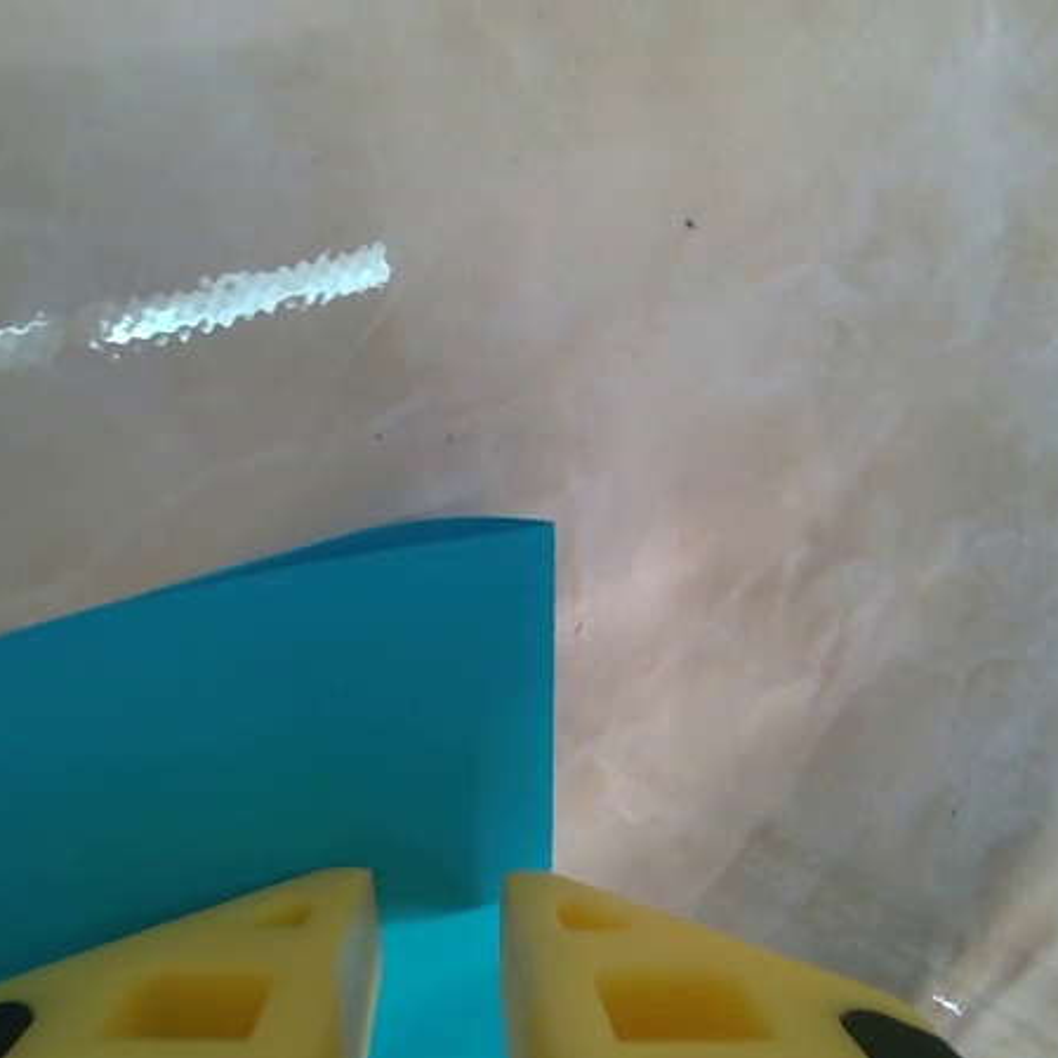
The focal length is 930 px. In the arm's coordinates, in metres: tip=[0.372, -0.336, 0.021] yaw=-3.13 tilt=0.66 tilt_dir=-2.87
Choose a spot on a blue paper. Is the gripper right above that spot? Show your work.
Blue paper: at (161, 755)
Where the gripper would land: (423, 901)
Error right in the image ≈ -0.026 m
Error up in the image ≈ 0.024 m
Image right, in the arm's axes = (cos(yaw), sin(yaw)) = (cos(-3.13), sin(-3.13)) = (-1.000, -0.012)
Image up, in the arm's axes = (-sin(yaw), cos(yaw)) = (0.012, -1.000)
Move = error right × image right + error up × image up = -0.026 × (-1.000, -0.012) + 0.024 × (0.012, -1.000) = (0.026, -0.024) m
Target = tip + move = (0.372, -0.336) + (0.026, -0.024) = (0.398, -0.360) m
Distance to move = √(0.026² + (-0.024)²) = 0.035 m
Lined up (within 0.02 m)? 0.035 ≥ 0.02, so no
